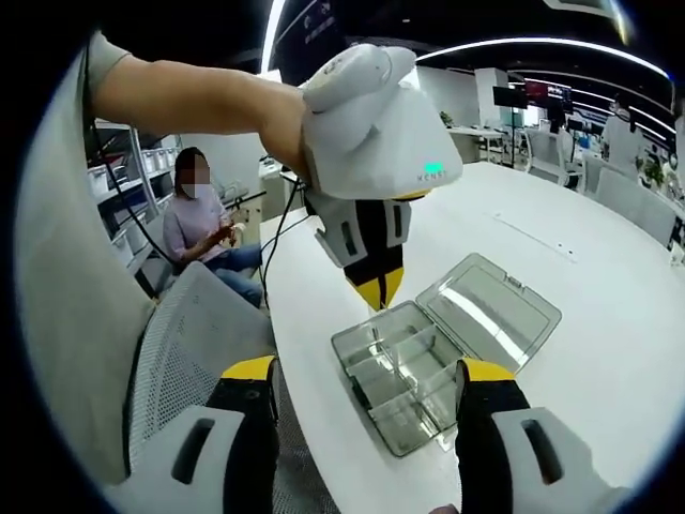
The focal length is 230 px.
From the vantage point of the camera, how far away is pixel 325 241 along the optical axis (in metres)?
0.159

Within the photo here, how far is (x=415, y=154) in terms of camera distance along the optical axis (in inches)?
3.35

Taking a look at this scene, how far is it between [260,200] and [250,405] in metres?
4.037

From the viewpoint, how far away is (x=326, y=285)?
1.366ft

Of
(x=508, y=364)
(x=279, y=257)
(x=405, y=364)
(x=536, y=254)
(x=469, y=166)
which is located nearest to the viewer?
(x=508, y=364)

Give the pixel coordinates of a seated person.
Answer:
[198,230]

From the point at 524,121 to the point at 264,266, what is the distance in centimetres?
490.6

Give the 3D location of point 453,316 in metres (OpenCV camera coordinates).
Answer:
(0.118, 0.070, 0.260)

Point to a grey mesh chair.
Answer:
(182, 354)

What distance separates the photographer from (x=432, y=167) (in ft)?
0.294

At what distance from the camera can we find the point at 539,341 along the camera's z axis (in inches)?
7.03

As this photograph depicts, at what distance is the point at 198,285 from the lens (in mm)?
260

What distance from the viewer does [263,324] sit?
0.351m

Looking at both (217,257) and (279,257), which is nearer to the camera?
(279,257)

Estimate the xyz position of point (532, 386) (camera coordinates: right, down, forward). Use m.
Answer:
(0.213, 0.154, 0.183)

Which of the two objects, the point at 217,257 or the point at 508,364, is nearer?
the point at 508,364

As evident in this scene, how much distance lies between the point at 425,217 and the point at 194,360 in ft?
1.912

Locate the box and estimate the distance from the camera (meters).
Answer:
(401, 380), 0.241 meters

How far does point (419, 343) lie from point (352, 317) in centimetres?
12.4

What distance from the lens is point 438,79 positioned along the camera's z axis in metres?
3.633
